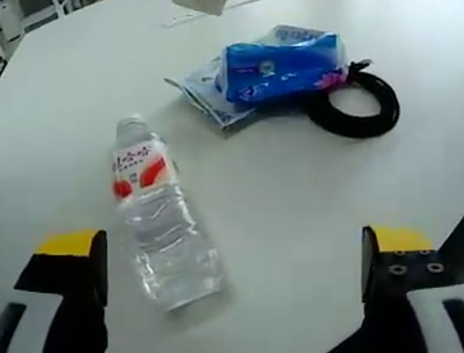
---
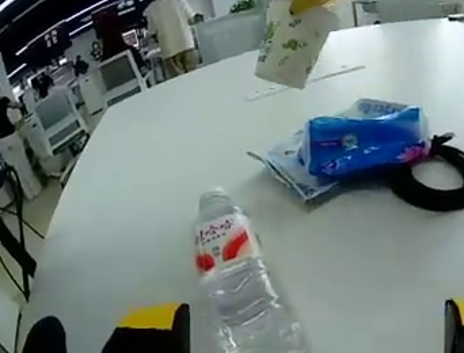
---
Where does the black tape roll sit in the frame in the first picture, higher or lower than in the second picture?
higher
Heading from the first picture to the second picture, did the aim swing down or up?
up
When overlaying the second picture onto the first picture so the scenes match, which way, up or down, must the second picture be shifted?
up
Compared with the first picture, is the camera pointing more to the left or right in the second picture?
left
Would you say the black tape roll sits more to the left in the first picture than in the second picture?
yes
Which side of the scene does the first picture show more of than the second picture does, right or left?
right
